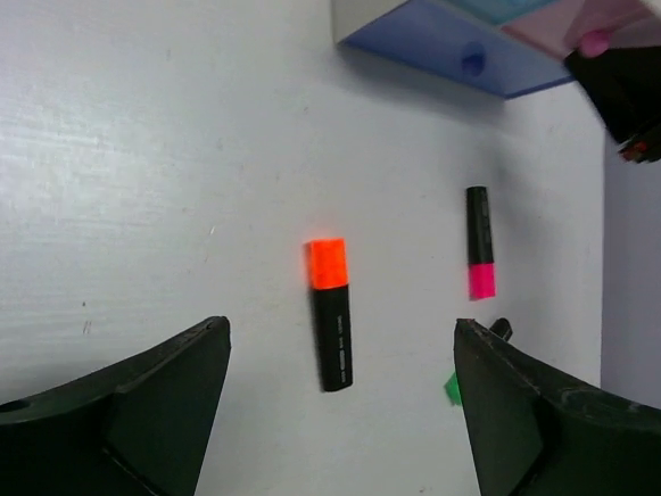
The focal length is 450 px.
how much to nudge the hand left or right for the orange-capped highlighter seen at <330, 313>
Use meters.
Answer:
About 0.012 m to the left, I think.
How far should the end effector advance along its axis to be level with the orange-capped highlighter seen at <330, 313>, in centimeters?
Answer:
Something like 9.0 cm.
